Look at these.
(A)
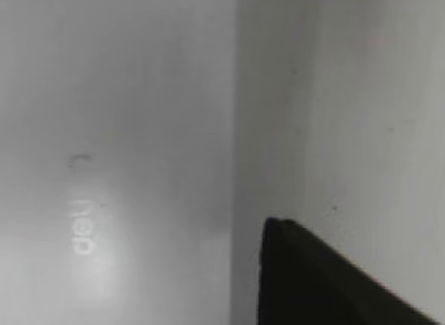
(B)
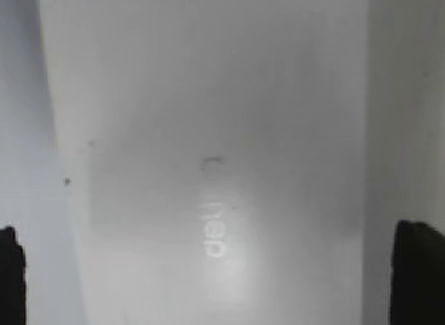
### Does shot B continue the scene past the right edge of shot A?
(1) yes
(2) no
(2)

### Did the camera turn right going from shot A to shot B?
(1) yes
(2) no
(2)

